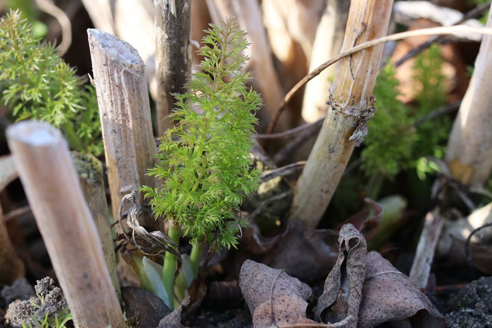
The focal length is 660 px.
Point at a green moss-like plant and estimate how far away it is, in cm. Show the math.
Location: (208, 151)
Opposite edges: (171, 306), (230, 19)
Span in pixels = sqrt((230 - 171)^2 + (306 - 19)^2) = 293 px
Physical span: about 11.8 cm
Distance from the camera = focal length * physical span / span in pixels = 660 * 11.8 / 293 = 26.6 cm
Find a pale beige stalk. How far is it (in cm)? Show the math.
Location: (123, 116)
Opposite edges: (111, 35), (142, 223)
Span in pixels = sqrt((142 - 111)^2 + (223 - 35)^2) = 191 px
Physical span: about 7.8 cm
Distance from the camera = focal length * physical span / span in pixels = 660 * 7.8 / 191 = 27.0 cm
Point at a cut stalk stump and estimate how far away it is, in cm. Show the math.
Location: (98, 209)
Opposite edges: (84, 154), (120, 302)
Span in pixels = sqrt((120 - 84)^2 + (302 - 154)^2) = 152 px
Physical span: about 5.6 cm
Distance from the camera = focal length * physical span / span in pixels = 660 * 5.6 / 152 = 24.3 cm
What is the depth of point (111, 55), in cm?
25.3
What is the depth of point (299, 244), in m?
0.317
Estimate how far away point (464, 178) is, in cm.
37.1
